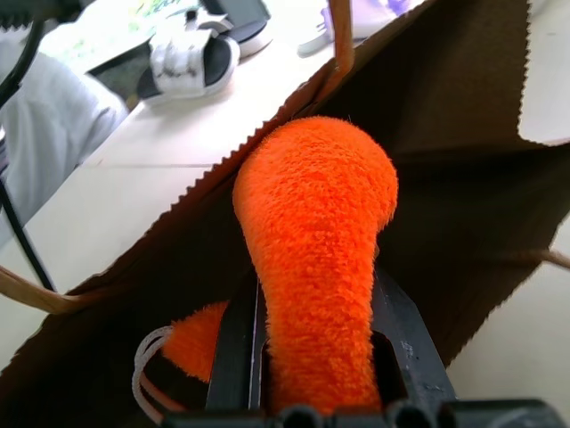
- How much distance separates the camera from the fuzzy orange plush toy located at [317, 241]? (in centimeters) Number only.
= 6.0
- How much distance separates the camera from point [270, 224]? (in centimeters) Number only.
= 6.5
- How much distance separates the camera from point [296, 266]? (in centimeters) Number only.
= 6.0
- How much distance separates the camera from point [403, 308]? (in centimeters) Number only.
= 7.1
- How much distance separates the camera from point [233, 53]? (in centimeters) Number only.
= 50.8
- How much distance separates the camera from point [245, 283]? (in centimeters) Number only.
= 7.9
